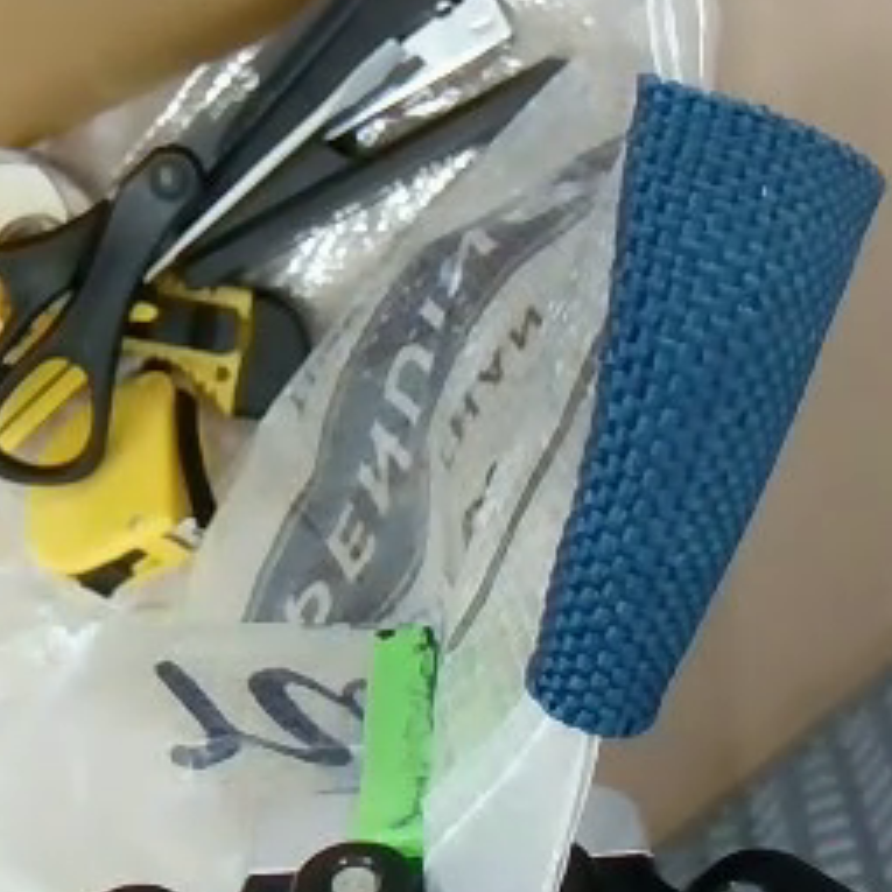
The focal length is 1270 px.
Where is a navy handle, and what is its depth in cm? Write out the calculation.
Position in the image: (690, 400)
Endpoints: (567, 725), (770, 114)
Span in the image = √((770 - 567)² + (725 - 114)²) = 644 px
Actual span ≈ 5.3 cm
Depth = focal length × actual span / span in the image = 1270 × 5.3 / 644 = 10.5 cm
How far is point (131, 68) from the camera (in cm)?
31.7
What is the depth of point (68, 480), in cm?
33.8
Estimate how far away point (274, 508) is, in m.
0.26
